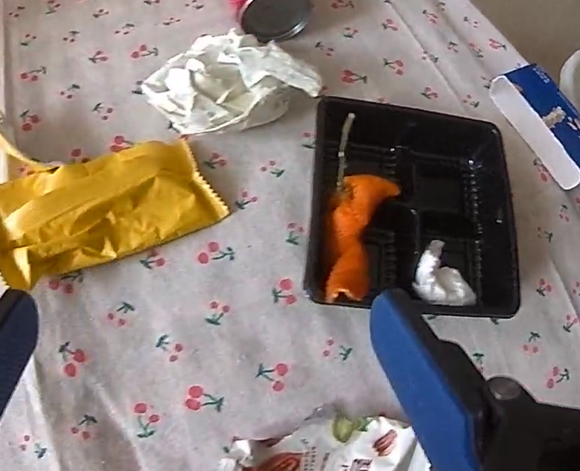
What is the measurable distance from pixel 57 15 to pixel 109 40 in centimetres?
5.5

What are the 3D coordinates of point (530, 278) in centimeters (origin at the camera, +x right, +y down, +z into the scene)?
(14.9, 3.0, 25.3)

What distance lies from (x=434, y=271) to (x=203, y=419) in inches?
5.15

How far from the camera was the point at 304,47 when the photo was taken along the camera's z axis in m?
0.30

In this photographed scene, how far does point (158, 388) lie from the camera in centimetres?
20.5

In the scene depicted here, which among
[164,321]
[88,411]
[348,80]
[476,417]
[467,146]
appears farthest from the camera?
[348,80]

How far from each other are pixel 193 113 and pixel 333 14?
0.15 m

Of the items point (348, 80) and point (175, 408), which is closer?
point (175, 408)

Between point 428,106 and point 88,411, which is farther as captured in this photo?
point 428,106

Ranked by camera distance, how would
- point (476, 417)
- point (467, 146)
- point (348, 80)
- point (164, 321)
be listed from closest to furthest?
point (476, 417) → point (164, 321) → point (467, 146) → point (348, 80)

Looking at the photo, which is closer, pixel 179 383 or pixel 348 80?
pixel 179 383

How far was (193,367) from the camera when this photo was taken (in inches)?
8.33

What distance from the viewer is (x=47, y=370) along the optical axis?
193 millimetres

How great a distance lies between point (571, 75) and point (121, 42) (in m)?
0.40

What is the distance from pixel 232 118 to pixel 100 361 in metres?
0.15

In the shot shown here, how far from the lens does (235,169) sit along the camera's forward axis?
10.06 inches

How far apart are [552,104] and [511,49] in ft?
0.28

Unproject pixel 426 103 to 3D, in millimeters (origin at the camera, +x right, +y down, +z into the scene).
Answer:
(95, -86, 294)

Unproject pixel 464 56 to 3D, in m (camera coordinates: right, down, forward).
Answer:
(0.141, -0.131, 0.319)

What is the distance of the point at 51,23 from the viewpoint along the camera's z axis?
277 millimetres

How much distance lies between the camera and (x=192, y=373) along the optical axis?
210 millimetres

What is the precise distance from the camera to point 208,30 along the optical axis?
0.962ft

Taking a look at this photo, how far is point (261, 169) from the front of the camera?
0.846ft
